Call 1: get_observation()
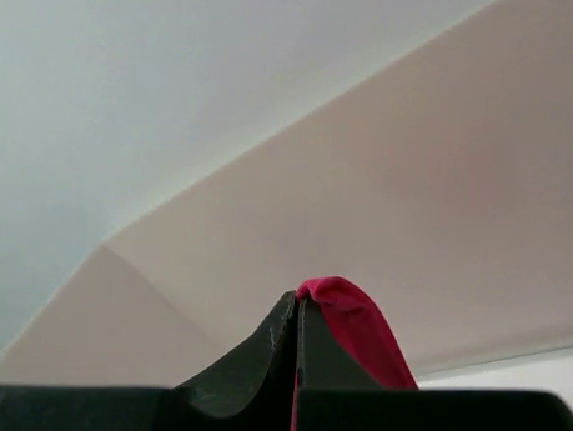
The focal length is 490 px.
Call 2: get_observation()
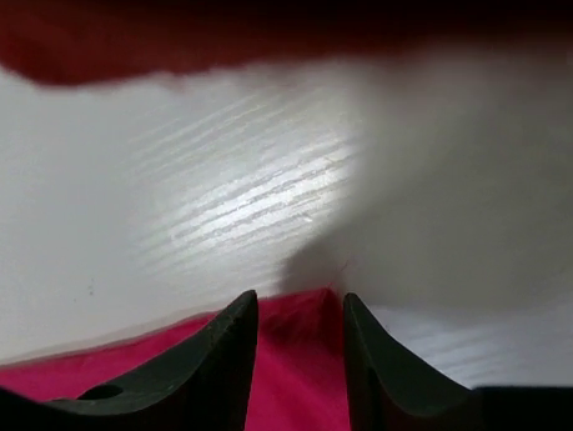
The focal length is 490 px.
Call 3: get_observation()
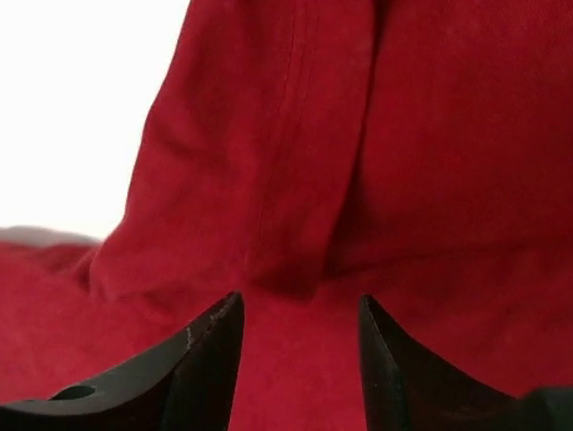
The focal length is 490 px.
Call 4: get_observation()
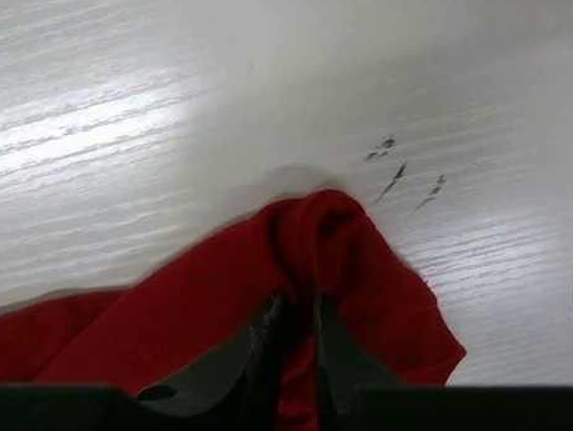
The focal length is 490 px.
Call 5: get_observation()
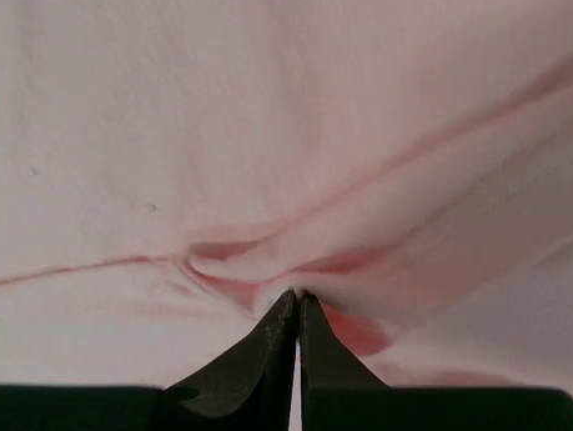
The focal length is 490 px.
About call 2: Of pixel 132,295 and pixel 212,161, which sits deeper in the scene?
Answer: pixel 132,295
